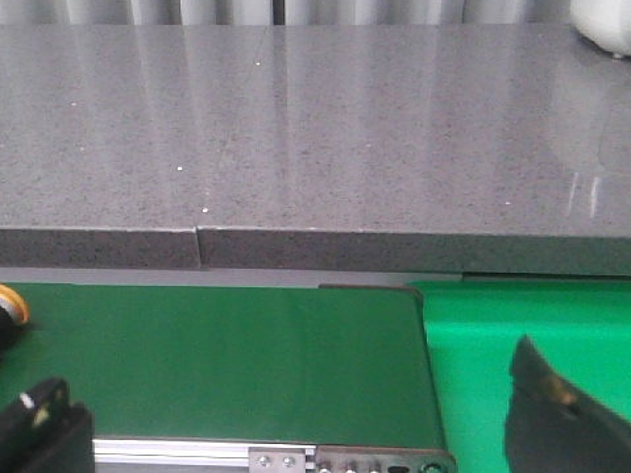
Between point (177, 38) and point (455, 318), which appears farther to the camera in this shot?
point (177, 38)

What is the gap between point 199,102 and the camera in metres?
0.78

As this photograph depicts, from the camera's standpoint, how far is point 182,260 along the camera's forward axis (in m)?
0.55

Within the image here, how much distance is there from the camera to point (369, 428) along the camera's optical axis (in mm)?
391

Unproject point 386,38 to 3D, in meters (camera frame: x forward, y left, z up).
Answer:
(1.014, -0.109, 0.305)

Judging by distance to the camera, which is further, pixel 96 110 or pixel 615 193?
pixel 96 110

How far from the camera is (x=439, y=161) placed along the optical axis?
0.64 meters

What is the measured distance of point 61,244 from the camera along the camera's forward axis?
1.773 ft

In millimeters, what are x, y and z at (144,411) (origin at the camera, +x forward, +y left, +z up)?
(398, 106, -109)

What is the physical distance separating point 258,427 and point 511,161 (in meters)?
0.39

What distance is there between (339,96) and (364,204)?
270 mm

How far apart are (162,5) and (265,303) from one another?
786mm

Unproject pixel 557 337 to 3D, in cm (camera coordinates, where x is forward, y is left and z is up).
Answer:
(56.4, -20.5, -8.6)

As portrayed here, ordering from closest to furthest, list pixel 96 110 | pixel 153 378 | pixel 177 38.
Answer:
pixel 153 378
pixel 96 110
pixel 177 38

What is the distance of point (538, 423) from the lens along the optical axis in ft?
0.34

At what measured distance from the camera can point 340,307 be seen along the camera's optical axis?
48.2cm

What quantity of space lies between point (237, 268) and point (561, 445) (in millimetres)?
470

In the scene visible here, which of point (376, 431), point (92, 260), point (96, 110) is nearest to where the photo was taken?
point (376, 431)

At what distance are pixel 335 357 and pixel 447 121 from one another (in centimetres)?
37.9

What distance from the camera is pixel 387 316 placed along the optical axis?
0.48 m

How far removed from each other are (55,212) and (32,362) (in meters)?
0.17

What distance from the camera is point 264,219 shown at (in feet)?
1.79

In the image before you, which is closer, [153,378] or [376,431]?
[376,431]
